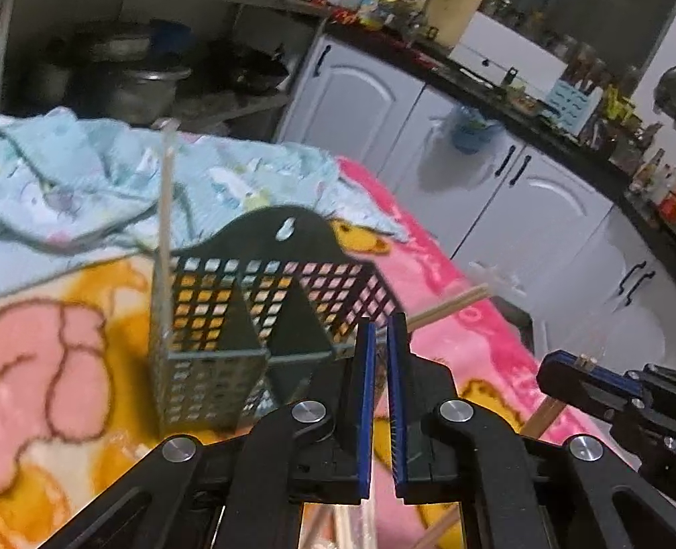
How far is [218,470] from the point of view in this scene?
7.0cm

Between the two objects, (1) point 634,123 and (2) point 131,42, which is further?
(1) point 634,123

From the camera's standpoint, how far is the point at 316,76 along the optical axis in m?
1.387

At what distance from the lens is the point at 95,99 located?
29.28 inches

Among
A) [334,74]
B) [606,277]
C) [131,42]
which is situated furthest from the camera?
[334,74]

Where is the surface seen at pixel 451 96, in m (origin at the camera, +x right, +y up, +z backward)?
(0.378, 0.598, -1.265)

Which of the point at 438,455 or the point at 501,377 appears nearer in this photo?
the point at 438,455

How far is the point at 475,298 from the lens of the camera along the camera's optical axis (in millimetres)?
258

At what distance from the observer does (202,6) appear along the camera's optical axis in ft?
3.793

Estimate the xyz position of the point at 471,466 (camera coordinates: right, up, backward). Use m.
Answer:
(0.023, -0.035, -0.067)

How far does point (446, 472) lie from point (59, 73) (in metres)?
0.985

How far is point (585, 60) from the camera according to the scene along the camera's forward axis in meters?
1.461

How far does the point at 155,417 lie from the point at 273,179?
1.197 feet

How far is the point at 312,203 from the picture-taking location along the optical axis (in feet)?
1.865

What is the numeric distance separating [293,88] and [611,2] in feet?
5.182

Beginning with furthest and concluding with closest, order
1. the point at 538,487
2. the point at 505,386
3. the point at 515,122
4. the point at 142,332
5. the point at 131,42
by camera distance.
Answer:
the point at 515,122 > the point at 131,42 > the point at 505,386 > the point at 142,332 > the point at 538,487

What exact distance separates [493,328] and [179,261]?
43.8 centimetres

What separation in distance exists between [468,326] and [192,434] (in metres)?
0.380

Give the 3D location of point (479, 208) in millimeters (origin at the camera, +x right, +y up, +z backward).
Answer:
(514, 237, -1428)

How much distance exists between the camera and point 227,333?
11.73 inches

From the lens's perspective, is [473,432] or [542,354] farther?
[542,354]

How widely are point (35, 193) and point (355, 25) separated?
1259mm

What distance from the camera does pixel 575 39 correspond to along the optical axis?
1474 millimetres
